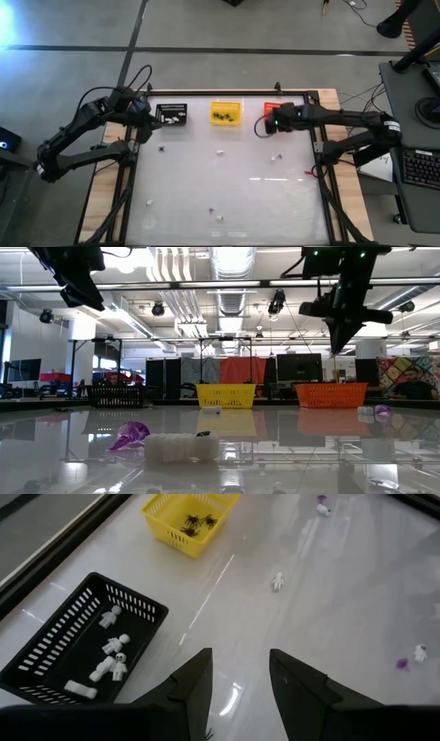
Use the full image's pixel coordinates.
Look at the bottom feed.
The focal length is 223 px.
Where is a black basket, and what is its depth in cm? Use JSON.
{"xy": [82, 648], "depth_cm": 29.1}
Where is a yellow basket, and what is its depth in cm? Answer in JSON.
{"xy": [189, 518], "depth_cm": 41.6}
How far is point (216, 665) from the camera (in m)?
0.326
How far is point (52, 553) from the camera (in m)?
0.327
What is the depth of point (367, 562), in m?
0.475
